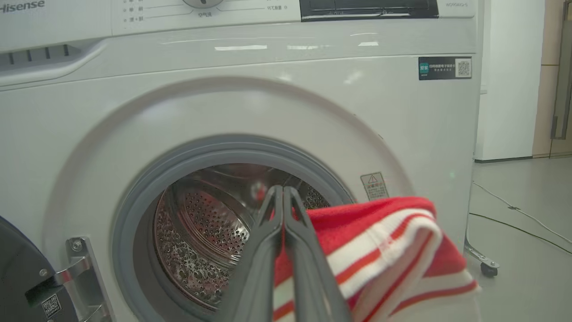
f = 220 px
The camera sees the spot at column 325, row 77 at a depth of two hundred fifty-three millimetres.
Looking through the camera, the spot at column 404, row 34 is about two hundred forty millimetres away.
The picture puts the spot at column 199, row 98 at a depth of two hundred fifty-one millimetres.
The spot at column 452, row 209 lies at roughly two hundred ninety-one millimetres from the camera.
